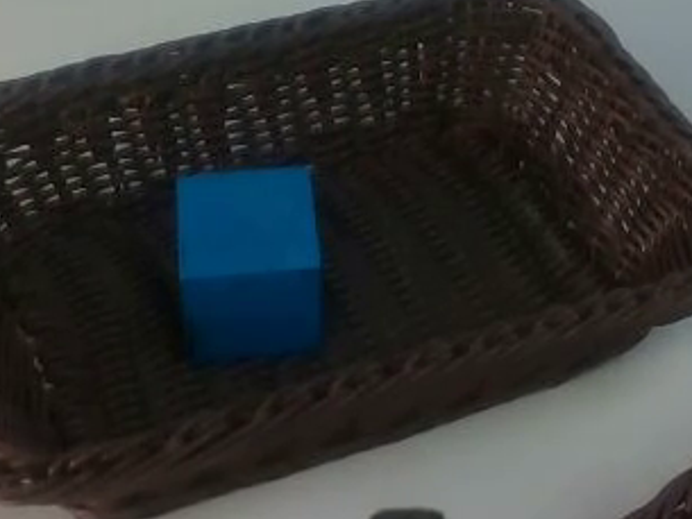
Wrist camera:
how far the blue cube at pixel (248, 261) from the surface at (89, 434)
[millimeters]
Around 85 millimeters.

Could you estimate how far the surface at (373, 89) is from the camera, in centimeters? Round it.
It's roughly 59 centimeters from the lens.

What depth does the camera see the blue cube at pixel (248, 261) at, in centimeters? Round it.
Roughly 48 centimeters from the viewpoint.

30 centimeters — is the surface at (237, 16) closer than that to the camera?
no

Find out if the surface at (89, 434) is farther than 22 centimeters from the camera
yes

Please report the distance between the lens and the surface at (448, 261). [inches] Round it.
The depth is 22 inches.

